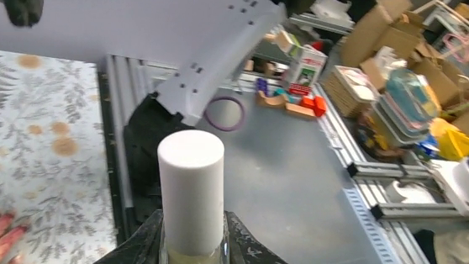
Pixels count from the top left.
Would a finger opening of 26 mm be wide enough for the white cap located at (192, 149)? Reply YES or NO.
Answer: YES
Which way does the white cap located at (192, 149) have to go in the picture to reach the small bottle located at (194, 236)? Up or down?
Answer: down
